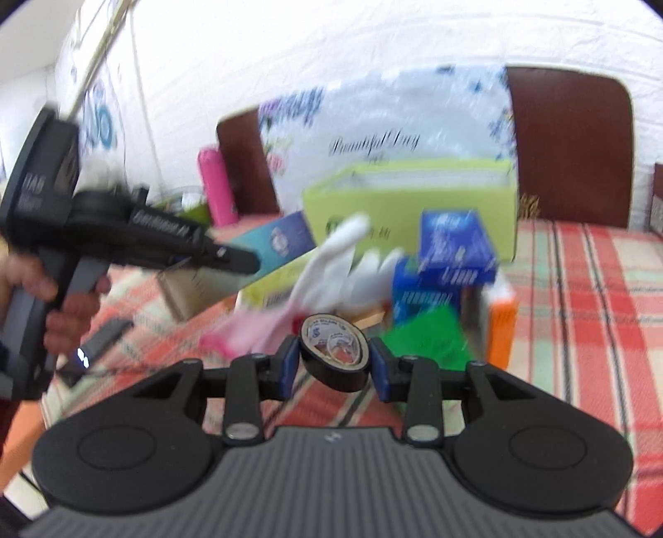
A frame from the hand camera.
(1) Estimate the extra distance from the camera to the green box at pixel (414, 199) compared with the orange box at pixel (502, 331).
Solution: 153 millimeters.
(2) Checking: how far is pixel (434, 374) from my camera right now?
Solution: 83 millimeters.
(3) the depth at the teal box at pixel (278, 244)?
Solution: 207 millimeters.
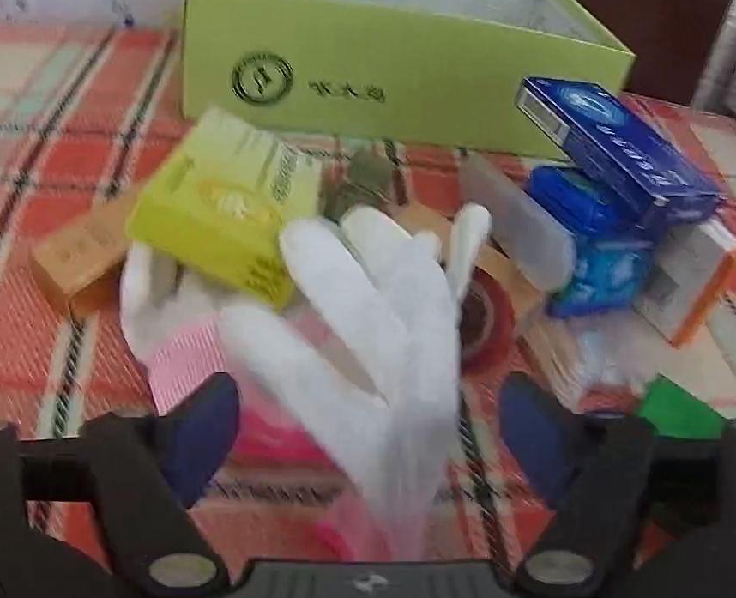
(4) Checking: how far is the open lime-green box at pixel (379, 61) from my camera right now?
Solution: 345 millimeters.
(5) the depth at pixel (471, 64)?
Solution: 353 millimeters.
